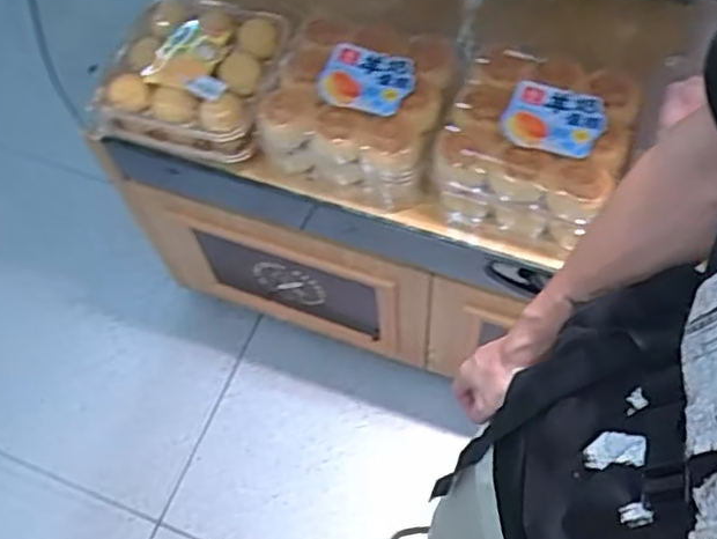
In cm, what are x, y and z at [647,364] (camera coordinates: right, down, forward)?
(14.9, 4.9, 37.7)

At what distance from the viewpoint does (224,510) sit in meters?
1.25

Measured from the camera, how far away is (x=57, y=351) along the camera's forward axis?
1.35 m

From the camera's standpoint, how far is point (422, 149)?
0.87m

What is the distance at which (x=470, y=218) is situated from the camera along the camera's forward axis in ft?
2.91

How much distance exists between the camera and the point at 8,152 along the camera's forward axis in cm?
148.4

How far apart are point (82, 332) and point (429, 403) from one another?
659 mm

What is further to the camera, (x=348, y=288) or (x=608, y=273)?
(x=348, y=288)

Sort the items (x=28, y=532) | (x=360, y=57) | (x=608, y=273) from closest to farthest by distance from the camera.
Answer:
(x=608, y=273) < (x=360, y=57) < (x=28, y=532)

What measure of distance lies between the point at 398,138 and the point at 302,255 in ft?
0.95

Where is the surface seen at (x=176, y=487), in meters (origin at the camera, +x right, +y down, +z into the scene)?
(-0.313, 0.375, 1.254)

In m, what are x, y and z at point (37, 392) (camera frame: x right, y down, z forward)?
(-0.581, 0.223, 1.322)

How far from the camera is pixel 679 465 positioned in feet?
1.09

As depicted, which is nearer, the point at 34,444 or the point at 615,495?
the point at 615,495

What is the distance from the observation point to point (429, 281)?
97.9cm

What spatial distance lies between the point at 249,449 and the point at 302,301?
0.30 m

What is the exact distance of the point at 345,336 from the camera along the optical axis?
50.04 inches

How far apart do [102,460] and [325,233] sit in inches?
25.03

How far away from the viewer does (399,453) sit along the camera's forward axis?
1.29 meters

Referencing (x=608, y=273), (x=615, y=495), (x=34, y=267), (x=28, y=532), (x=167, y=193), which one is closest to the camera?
(x=615, y=495)

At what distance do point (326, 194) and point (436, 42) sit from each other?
23.9cm

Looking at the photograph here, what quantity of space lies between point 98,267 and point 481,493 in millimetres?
1078

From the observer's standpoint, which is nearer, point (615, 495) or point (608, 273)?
point (615, 495)
